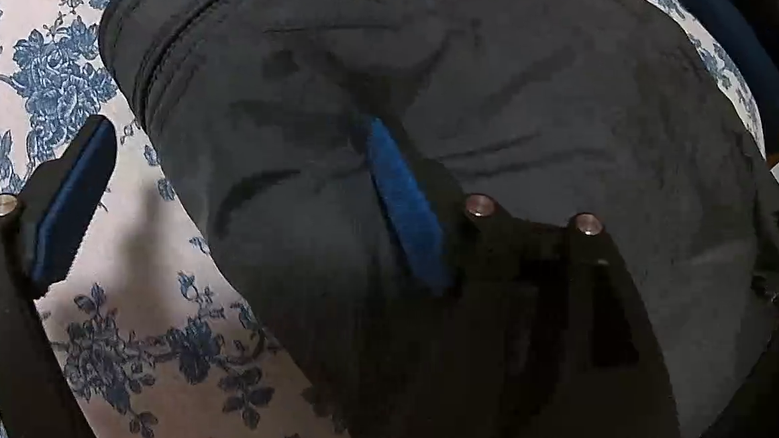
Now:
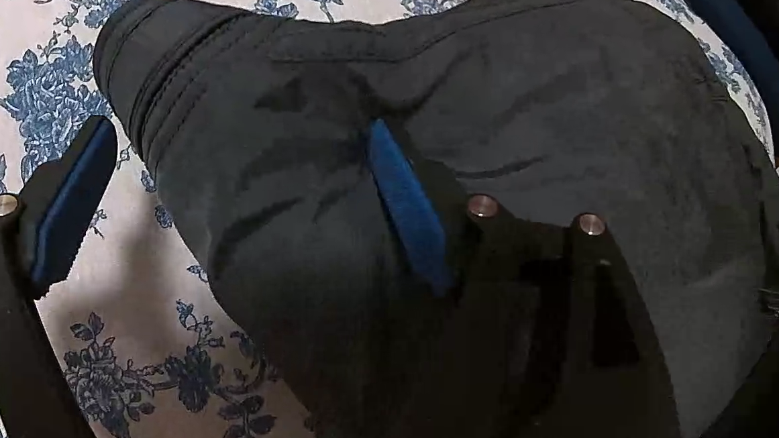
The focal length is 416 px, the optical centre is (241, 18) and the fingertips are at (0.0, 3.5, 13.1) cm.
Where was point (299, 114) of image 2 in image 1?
[295, 86]
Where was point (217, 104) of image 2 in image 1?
[214, 77]
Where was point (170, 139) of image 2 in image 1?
[170, 111]
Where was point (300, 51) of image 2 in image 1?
[295, 22]
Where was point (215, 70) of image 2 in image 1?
[213, 42]
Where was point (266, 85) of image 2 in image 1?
[261, 56]
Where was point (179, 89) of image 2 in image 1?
[178, 61]
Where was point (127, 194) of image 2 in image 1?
[131, 168]
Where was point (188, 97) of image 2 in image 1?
[186, 68]
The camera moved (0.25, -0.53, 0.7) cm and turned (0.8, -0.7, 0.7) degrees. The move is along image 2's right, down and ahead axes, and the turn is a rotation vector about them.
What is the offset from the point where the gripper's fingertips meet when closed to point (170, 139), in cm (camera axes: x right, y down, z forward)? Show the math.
Match in image 1: (170, 111)
Lens distortion: too large to triangulate
Depth ≈ 13.6 cm
Right of the camera ≈ -2.4 cm
Down from the camera ≈ 4.1 cm
From the fingertips = (right, down, depth) - fingertips = (-2.4, 4.1, 13.6) - (0.0, 3.5, 13.1) = (-2.4, 0.6, 0.5) cm
Would the fingertips close on that exact spot? maybe
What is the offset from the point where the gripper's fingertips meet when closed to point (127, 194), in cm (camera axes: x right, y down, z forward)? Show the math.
Match in image 1: (131, 168)
Lens distortion: too large to triangulate
Depth ≈ 13.8 cm
Right of the camera ≈ -4.2 cm
Down from the camera ≈ 6.4 cm
From the fingertips = (right, down, depth) - fingertips = (-4.2, 6.4, 13.8) - (0.0, 3.5, 13.1) = (-4.2, 2.9, 0.7) cm
Would the fingertips close on that exact spot? no
